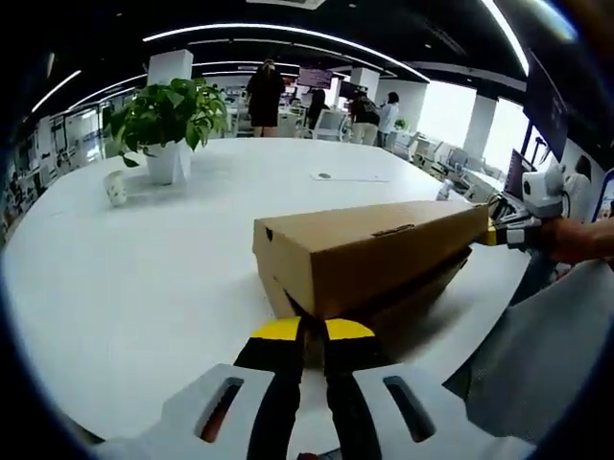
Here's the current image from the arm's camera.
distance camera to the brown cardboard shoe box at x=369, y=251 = 11.1cm
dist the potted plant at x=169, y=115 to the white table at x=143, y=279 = 36.5cm
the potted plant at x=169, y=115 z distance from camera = 32.5cm
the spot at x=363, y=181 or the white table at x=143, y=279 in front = the white table at x=143, y=279
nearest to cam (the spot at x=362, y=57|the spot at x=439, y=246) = the spot at x=439, y=246
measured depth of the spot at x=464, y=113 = 342.0cm
